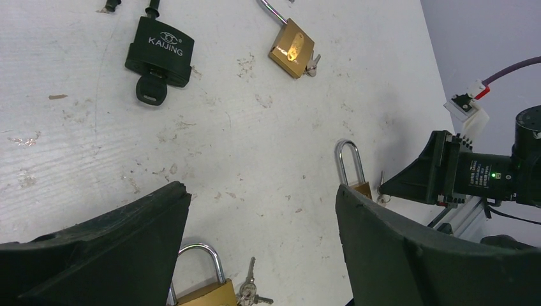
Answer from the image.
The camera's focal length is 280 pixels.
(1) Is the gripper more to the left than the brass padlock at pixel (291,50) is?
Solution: yes
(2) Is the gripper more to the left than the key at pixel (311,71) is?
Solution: yes
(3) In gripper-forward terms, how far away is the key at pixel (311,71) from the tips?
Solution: 25.8 cm
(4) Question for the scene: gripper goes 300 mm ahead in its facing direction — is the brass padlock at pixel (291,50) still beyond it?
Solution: no
